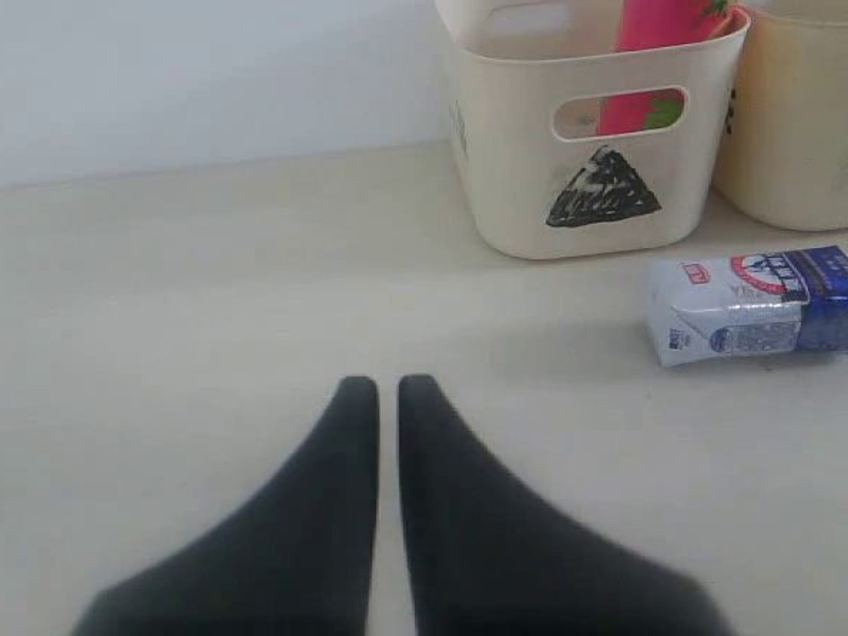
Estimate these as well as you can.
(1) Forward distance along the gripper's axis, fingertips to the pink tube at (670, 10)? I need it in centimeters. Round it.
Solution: 34cm.
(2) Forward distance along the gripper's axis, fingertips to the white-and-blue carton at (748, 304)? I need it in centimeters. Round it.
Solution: 22cm.
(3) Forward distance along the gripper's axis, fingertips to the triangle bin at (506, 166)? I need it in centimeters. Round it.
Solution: 34cm.
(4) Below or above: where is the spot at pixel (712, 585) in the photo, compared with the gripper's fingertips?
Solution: Below.
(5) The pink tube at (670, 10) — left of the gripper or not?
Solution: No.
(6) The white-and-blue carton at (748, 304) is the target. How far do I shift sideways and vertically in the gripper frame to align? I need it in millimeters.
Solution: 177mm to the right, 71mm down.
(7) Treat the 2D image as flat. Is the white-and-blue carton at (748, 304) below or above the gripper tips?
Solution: Above.
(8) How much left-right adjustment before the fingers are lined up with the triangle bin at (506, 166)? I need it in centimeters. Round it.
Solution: 7cm to the right.
